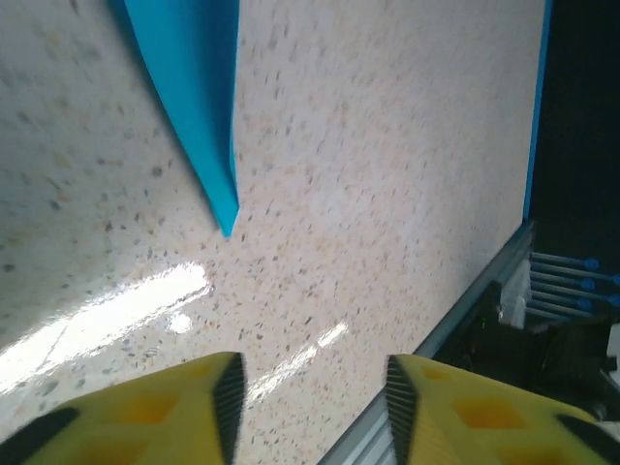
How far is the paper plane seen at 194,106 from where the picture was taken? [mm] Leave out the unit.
126
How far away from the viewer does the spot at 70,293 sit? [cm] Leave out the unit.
11
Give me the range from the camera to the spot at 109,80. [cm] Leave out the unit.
11
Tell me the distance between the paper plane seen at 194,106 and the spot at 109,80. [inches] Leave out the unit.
1
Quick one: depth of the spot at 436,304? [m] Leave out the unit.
0.34
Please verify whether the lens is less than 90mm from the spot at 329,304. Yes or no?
No
